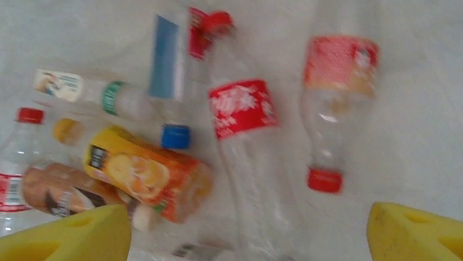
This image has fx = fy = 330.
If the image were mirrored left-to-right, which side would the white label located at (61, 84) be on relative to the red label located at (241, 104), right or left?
right
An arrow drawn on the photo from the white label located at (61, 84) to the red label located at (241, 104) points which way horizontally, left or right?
right
